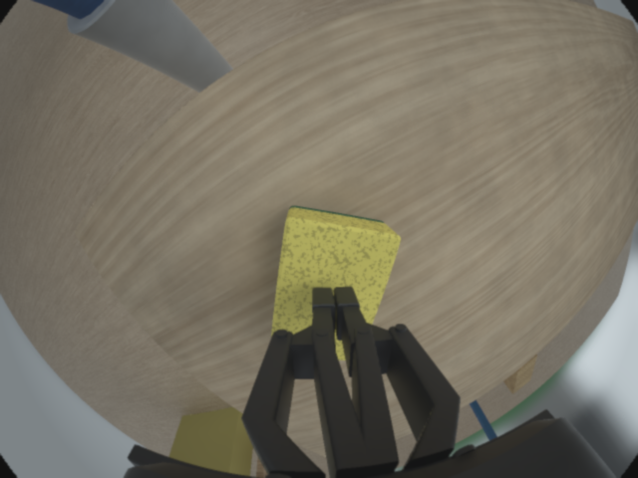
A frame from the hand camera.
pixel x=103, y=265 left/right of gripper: Left.
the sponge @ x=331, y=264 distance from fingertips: 0.023 metres.
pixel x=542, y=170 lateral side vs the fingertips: Right.
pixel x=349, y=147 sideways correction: 0.013 metres right.
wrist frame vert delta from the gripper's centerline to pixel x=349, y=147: 0.092 metres up.
